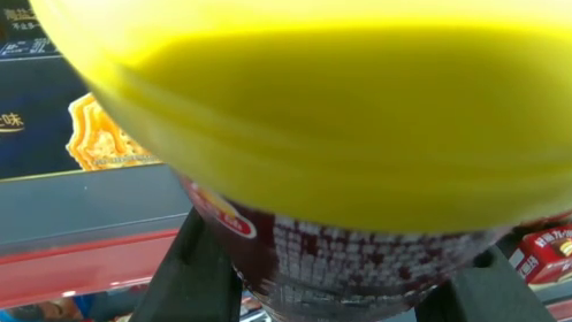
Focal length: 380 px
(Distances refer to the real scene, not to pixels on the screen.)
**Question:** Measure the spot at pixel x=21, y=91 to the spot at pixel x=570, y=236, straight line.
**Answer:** 80.1cm

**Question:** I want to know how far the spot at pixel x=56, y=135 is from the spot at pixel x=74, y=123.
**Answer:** 1.8cm

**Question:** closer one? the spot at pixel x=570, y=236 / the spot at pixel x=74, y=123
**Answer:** the spot at pixel x=74, y=123

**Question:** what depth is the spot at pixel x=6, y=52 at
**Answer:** 24.7cm

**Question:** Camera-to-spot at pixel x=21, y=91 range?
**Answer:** 25.5cm

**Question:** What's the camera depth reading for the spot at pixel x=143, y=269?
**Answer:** 28.1cm

